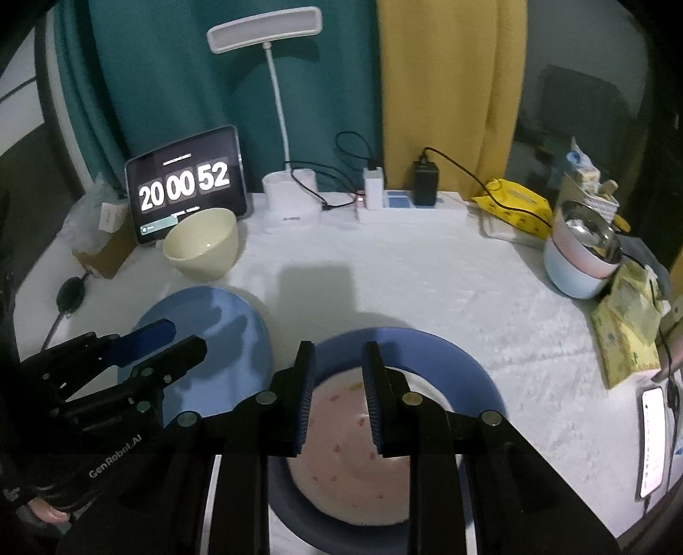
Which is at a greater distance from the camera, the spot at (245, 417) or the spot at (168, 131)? the spot at (168, 131)
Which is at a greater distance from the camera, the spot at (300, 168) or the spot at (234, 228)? the spot at (300, 168)
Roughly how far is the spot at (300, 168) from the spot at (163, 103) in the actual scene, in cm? roughly 32.6 cm
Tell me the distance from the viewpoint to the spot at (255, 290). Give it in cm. roughly 33.8 cm
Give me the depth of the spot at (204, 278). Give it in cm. roughly 33.9 cm
